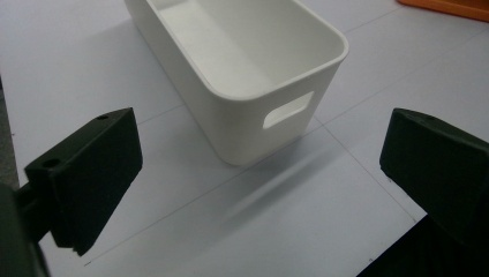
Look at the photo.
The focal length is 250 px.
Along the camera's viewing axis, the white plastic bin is 26.9 centimeters out.
